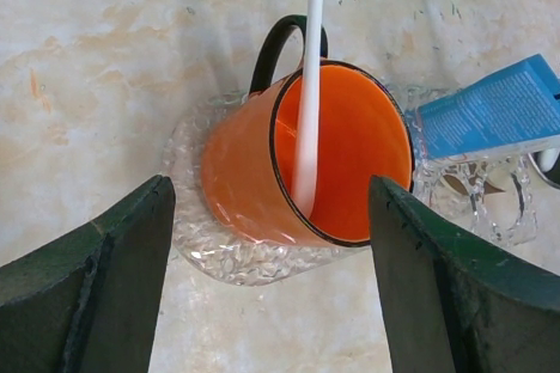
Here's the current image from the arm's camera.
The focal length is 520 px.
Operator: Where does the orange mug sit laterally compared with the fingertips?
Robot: right: 2.0 inches
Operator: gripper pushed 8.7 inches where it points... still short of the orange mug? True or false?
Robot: false
